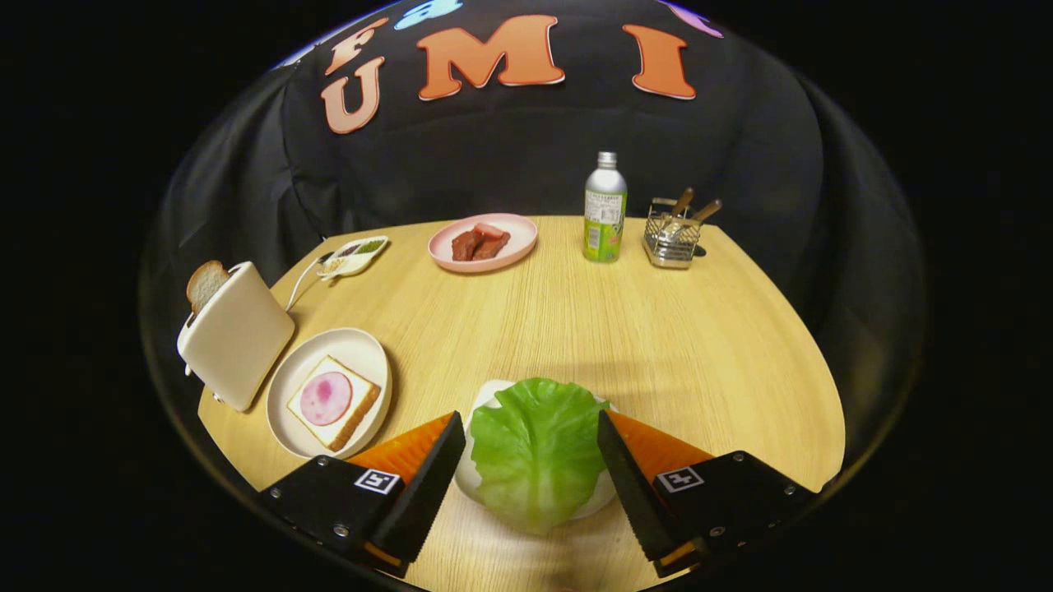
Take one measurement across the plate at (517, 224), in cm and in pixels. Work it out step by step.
Actual size ≈ 20.7 cm
Edges: (429, 251), (537, 234)
Apparent size = sqrt((537 - 429)^2 + (251 - 234)^2) = 109 px
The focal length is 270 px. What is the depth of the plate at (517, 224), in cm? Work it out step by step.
Distance from the camera = focal length * actual size / apparent size = 270 * 20.7 / 109 = 51.3 cm
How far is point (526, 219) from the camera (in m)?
0.515
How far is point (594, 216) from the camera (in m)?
0.366
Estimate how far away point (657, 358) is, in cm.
26.9
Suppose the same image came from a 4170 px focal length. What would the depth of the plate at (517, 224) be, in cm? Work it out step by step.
Distance from the camera = focal length * actual size / apparent size = 4170 * 20.7 / 109 = 791.9 cm
